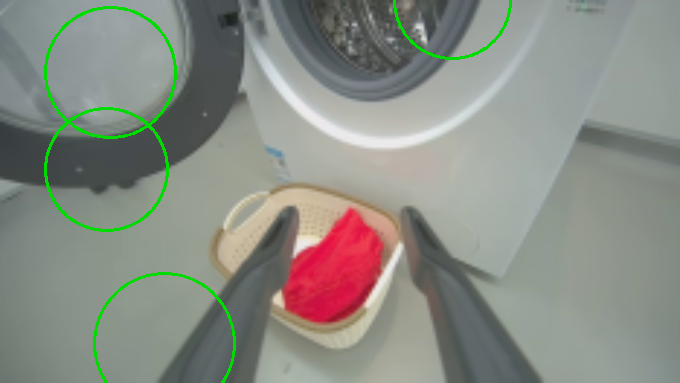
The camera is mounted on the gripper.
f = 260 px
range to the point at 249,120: 117 cm.
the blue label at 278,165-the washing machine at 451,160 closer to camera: The washing machine.
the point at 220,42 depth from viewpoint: 41 cm.
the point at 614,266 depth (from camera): 47 cm.
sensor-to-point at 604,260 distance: 48 cm.
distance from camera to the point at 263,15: 42 cm.
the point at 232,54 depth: 43 cm.
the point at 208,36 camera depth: 39 cm.
